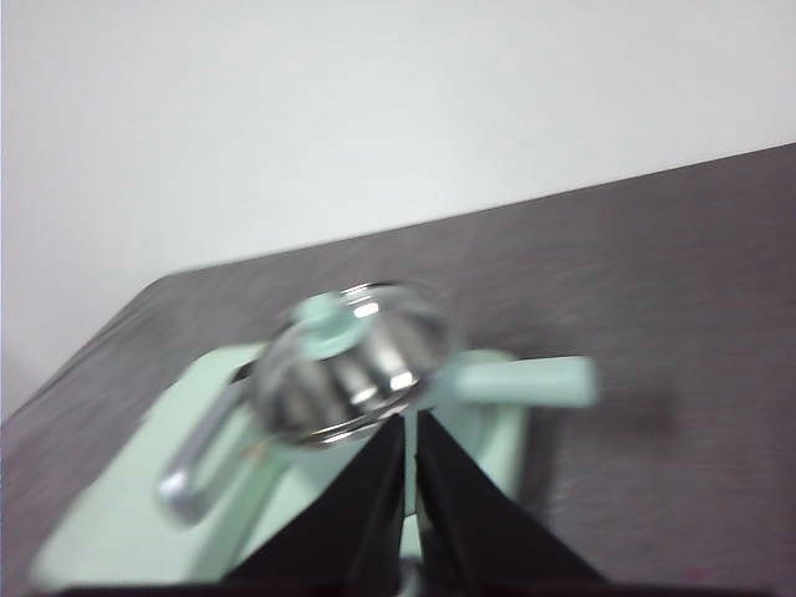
Question: In a straight line, how far is the lid at pixel x=355, y=357 from the fingertips? (Unit: millimeters) No need to be exact.
Answer: Close to 255 millimetres.

